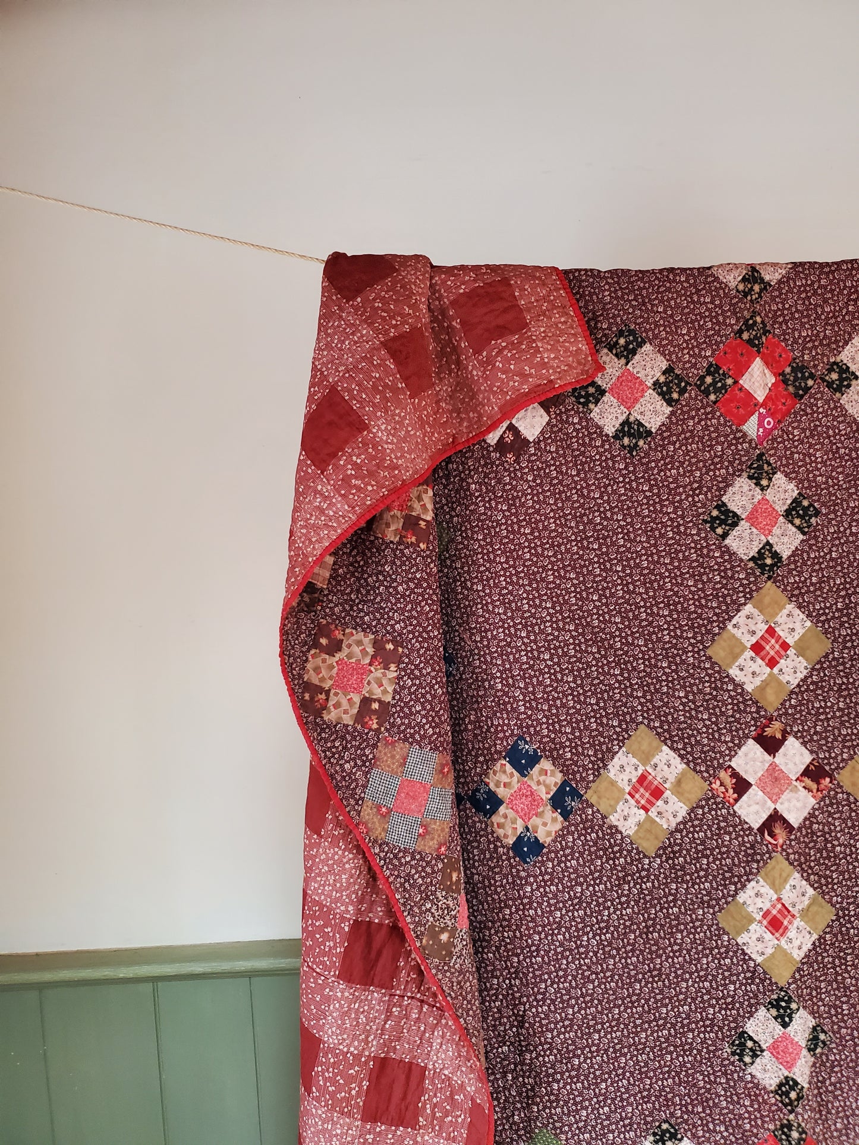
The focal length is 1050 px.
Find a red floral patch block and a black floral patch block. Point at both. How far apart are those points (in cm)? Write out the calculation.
Red floral patch block: at (755, 380), depth ≈ 122.1 cm
Black floral patch block: at (762, 517), depth ≈ 122.5 cm
Difference in the image plane ≈ 15.8 cm
Depth difference = 122.5 - 122.1 = 0.4 cm
Total distance = sqrt(difference in the image plane^2 + depth difference^2) = sqrt(15.8^2 + 0.4^2) = 15.8 cm
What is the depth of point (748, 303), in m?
1.215
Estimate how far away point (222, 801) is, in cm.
154.1
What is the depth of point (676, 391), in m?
1.218
